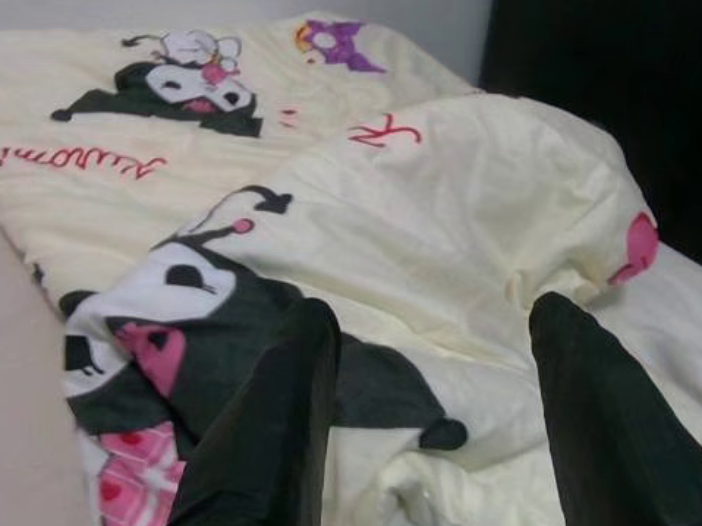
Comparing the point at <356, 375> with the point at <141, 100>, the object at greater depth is the point at <141, 100>.
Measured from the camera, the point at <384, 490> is 214 millimeters away.
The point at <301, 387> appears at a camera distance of 77 millimeters.
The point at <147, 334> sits 257 millimeters from the camera.
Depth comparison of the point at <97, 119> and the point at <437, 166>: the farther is the point at <97, 119>.
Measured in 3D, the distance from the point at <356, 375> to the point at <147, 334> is 92 millimeters.
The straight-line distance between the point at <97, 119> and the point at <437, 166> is 392 millimeters.
